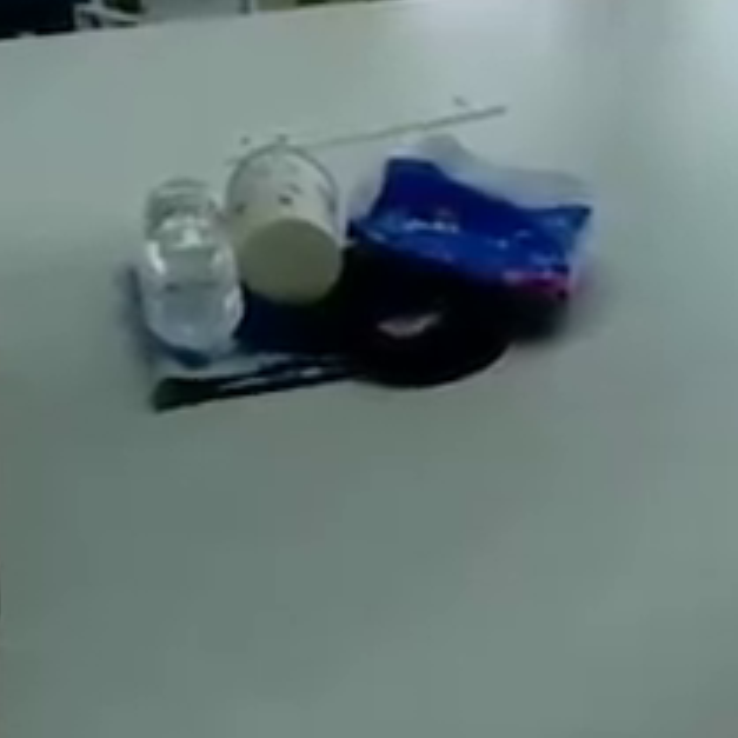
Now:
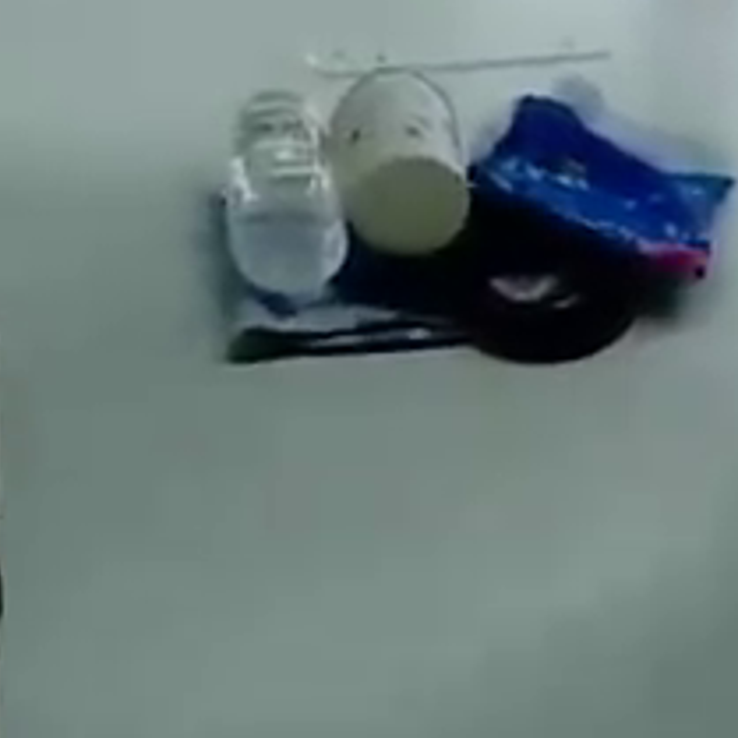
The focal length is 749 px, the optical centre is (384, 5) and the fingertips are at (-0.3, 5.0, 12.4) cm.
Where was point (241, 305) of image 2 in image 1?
[159, 361]
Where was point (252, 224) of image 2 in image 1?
[164, 293]
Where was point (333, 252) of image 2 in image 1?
[233, 310]
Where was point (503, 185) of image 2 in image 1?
[377, 238]
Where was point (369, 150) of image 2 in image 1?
[250, 219]
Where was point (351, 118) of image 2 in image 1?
[237, 194]
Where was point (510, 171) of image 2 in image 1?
[386, 225]
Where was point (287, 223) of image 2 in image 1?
[193, 290]
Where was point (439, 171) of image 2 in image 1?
[311, 231]
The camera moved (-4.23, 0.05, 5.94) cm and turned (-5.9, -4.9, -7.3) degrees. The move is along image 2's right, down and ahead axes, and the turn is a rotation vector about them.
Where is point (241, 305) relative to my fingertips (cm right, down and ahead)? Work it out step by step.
In image 1: (159, 361)
Lens distortion: too large to triangulate
Depth ≈ 30.5 cm
Right of the camera ≈ -6.2 cm
Down from the camera ≈ 13.1 cm
From the fingertips = (right, down, depth) - fingertips = (-6.2, 13.1, 30.5) - (-0.3, 5.0, 12.4) = (-5.9, 8.1, 18.1) cm
Between the fingers? no
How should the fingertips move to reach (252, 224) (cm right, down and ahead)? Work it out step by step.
In image 1: (164, 293)
Lens distortion: too large to triangulate
Depth ≈ 32.7 cm
Right of the camera ≈ -6.0 cm
Down from the camera ≈ 10.0 cm
From the fingertips = (right, down, depth) - fingertips = (-6.0, 10.0, 32.7) - (-0.3, 5.0, 12.4) = (-5.7, 5.0, 20.3) cm
Between the fingers? no
